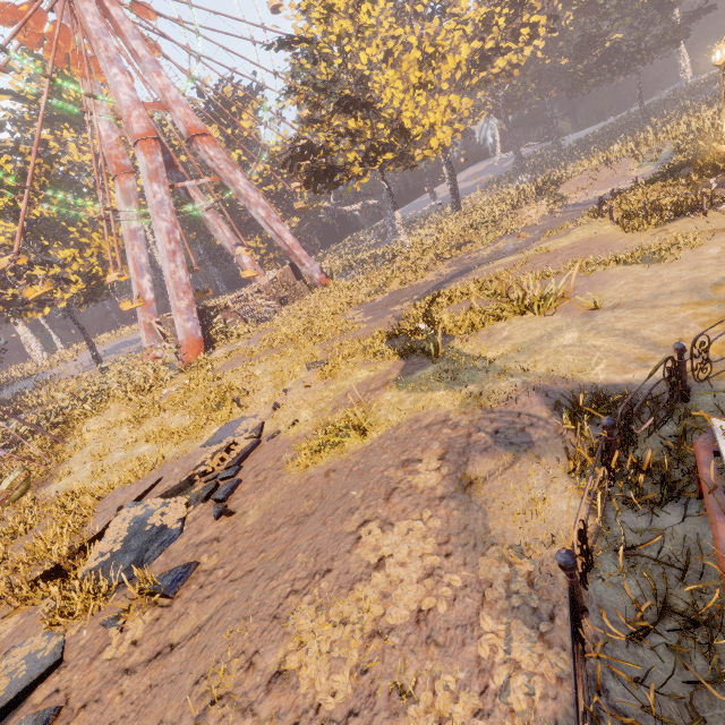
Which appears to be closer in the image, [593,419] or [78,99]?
[593,419]

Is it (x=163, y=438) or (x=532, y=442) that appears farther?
(x=163, y=438)

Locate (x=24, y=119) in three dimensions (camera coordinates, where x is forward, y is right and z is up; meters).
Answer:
(47.34, -44.16, 31.74)

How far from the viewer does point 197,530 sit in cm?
747

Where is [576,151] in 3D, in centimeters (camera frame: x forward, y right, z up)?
(5797, 3415, 3378)

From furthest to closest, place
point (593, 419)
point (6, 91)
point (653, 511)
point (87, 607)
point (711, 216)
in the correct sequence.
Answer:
point (6, 91), point (711, 216), point (87, 607), point (593, 419), point (653, 511)

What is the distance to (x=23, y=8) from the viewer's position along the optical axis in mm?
23172

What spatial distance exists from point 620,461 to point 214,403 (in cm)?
1346

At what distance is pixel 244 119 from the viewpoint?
52.2m

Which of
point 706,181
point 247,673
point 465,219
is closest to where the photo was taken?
point 247,673

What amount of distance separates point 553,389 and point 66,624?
9.58 m

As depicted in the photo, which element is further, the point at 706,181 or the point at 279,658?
the point at 706,181

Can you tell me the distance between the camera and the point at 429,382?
8859 mm

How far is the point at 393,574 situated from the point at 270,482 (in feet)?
14.7

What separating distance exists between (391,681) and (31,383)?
57765 mm

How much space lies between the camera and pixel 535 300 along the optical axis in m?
10.6

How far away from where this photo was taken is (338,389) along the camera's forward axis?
435 inches

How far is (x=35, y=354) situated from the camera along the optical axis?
6122 cm

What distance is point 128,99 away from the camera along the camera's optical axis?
2511 centimetres

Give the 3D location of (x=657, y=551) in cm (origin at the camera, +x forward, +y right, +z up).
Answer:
(356, 290, -185)

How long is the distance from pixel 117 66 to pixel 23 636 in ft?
108

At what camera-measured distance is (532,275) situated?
13.8 m

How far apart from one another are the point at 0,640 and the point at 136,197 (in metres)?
32.7
